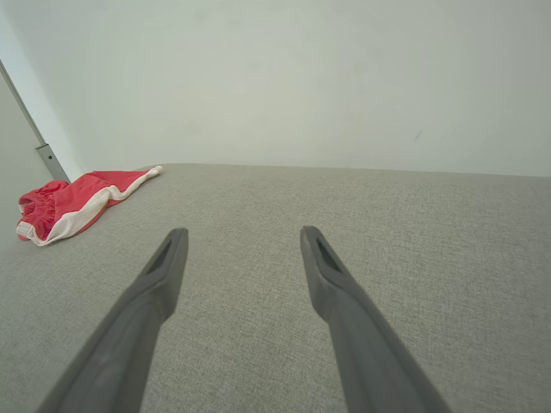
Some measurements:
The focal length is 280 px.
Input: how much deeper in the frame is pixel (540, 160) than pixel (451, 176)
A: 0.073 m
B: 0.107 m
Output: B
Input: Estimate depth: pixel (76, 143).
A: 0.965 m
B: 2.883 m
C: 1.668 m
Output: A
Input: What's the range from the camera to pixel (58, 248)?
A: 0.215 m
B: 0.137 m
C: 0.337 m
D: 0.529 m
Output: C
Input: Could you estimate how far pixel (198, 238) is from the camera?
A: 0.587 m
B: 0.291 m
C: 1.187 m
Output: B
Input: Does the gap between the lens and pixel (0, 36) exceed 1.8 m?
A: Yes
B: No
Output: B
Input: What depth would a depth sensor at the camera report for pixel (416, 20)?
A: 0.927 m
B: 1.363 m
C: 0.630 m
D: 0.429 m
Output: D
Input: Judging from the image, how far is pixel (76, 143) from pixel (58, 248)?
A: 0.817 m
B: 1.724 m
Output: A
Input: What is the direct line distance between pixel (198, 238) and pixel (540, 160)?
A: 0.514 m
B: 3.973 m
C: 2.009 m
D: 1.016 m
Output: A
